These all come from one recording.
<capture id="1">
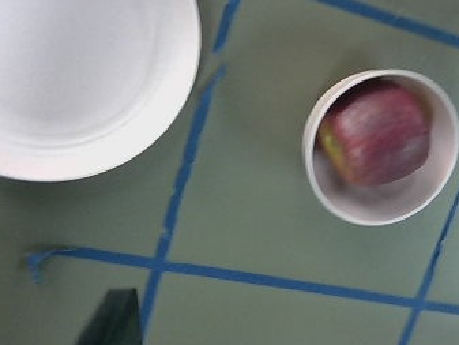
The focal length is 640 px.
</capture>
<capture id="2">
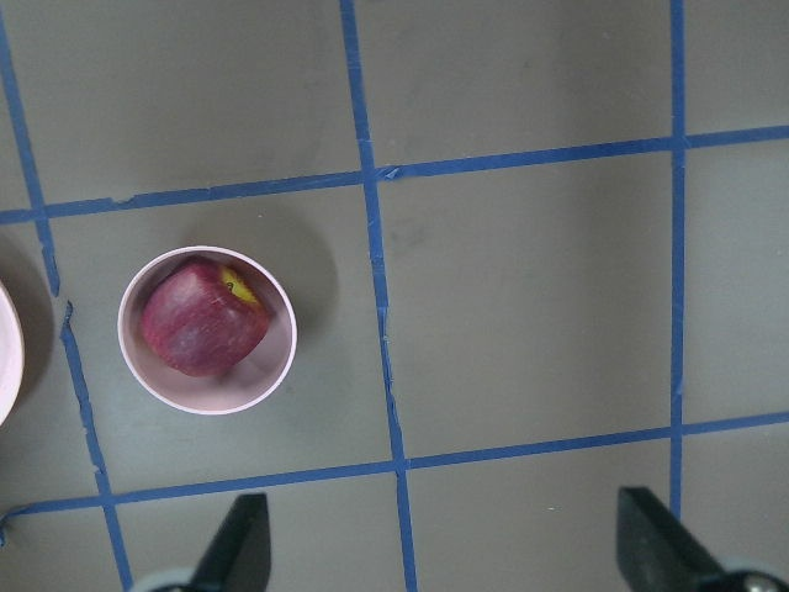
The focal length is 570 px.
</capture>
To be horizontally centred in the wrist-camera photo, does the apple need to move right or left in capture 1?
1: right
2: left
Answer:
2
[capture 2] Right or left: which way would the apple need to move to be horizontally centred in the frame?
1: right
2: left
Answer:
1
